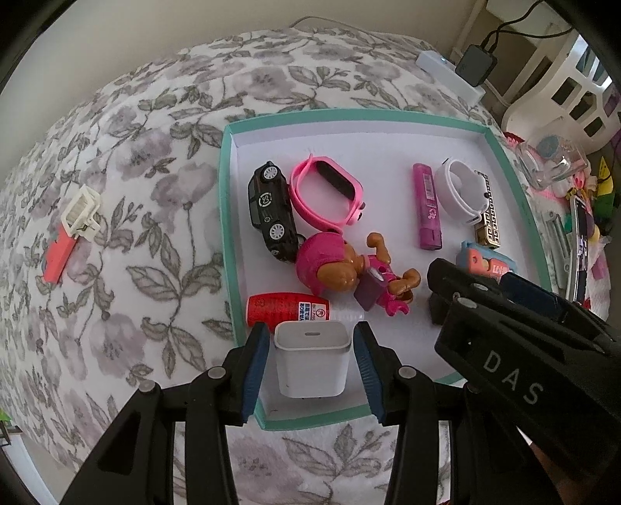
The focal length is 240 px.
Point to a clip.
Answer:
(82, 212)

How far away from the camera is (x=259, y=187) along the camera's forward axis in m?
0.156

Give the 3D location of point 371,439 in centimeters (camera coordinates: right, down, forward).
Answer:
(4.9, 13.6, 14.8)

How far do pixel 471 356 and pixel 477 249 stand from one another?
0.475 ft

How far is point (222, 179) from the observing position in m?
0.159

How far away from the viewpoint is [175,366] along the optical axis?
0.156 meters

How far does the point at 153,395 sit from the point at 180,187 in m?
0.185

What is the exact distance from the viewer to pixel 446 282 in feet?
0.362

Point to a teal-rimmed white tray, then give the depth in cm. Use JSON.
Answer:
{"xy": [227, 233], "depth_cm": 15.3}

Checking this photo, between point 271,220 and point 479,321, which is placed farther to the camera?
point 271,220

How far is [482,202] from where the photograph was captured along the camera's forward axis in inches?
6.26

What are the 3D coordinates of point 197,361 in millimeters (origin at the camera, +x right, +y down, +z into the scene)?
(-85, 72, 158)

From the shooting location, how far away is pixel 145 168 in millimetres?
192

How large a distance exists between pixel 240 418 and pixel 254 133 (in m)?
0.207

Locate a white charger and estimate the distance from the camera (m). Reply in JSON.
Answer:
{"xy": [313, 359], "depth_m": 0.121}

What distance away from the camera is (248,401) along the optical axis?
6.9cm

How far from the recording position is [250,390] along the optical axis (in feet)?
0.241

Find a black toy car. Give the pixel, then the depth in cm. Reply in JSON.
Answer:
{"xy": [272, 212], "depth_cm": 14.8}

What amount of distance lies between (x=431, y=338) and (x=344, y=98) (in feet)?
0.851

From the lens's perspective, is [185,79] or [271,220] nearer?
[271,220]

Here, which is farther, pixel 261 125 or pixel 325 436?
pixel 261 125
